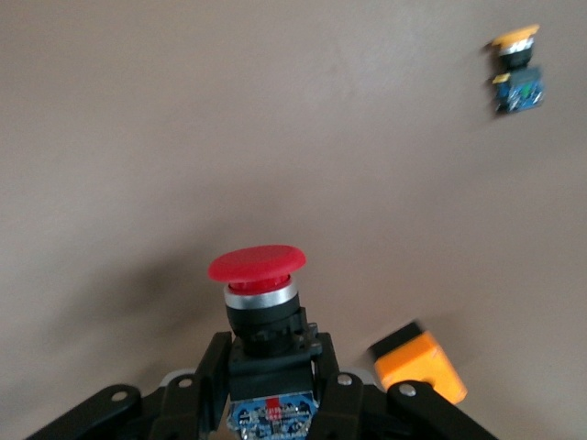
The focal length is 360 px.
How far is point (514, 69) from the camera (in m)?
0.365
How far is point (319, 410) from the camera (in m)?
0.093
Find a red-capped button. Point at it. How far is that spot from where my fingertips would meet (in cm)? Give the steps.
Where the fingertips would meet: pixel (272, 350), depth ≈ 16.4 cm
Red-capped button: pixel (260, 269), depth ≈ 12.8 cm
Forward = object depth − fingertip depth = 12.8 − 16.4 = -3.6 cm
Right of the fingertips ≈ -0.2 cm
Down from the fingertips ≈ -4.2 cm
Distance = √(forward² + right² + down²) = √((-3.6)² + (-0.2)² + (-4.2)²) = 5.5 cm
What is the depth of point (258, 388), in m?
0.131
